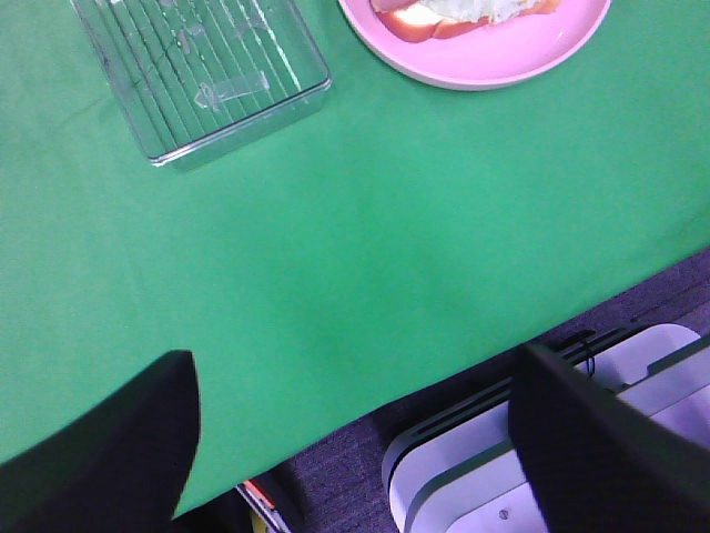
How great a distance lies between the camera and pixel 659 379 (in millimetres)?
586

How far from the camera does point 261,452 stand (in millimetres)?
369

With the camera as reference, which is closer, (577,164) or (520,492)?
(577,164)

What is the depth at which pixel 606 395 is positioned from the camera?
0.309 ft

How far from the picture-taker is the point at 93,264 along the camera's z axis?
38.6 centimetres

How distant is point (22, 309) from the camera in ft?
1.247

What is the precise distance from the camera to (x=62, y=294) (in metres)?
0.382

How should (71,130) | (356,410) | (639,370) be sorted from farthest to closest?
(639,370) > (71,130) > (356,410)

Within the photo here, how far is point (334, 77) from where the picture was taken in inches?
16.24

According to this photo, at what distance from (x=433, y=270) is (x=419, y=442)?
521 mm

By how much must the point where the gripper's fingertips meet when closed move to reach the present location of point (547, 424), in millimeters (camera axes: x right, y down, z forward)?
(36, 2, -19)

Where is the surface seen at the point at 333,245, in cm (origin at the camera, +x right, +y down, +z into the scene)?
(-1.4, 0.3, 39.3)

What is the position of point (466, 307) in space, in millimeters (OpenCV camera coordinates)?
(81, 46, 389)

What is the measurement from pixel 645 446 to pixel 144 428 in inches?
3.04

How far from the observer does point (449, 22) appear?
1.306 ft

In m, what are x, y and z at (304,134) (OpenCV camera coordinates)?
(-0.036, -0.079, 0.405)

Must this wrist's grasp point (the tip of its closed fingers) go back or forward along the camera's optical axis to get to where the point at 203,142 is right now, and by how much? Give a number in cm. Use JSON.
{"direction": "forward", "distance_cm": 23.4}

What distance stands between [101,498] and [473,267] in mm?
340

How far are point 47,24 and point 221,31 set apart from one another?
0.424 ft

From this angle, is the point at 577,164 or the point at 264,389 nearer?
the point at 264,389

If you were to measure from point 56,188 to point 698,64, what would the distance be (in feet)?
1.598

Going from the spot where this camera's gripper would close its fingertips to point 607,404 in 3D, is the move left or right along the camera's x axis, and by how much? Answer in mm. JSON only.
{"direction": "right", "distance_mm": 42}

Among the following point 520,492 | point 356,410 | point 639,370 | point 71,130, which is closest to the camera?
point 356,410

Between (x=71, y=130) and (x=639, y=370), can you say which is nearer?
(x=71, y=130)

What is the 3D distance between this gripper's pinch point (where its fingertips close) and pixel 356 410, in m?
0.268

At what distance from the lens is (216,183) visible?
397 mm

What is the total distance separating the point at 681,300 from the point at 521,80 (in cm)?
81.9
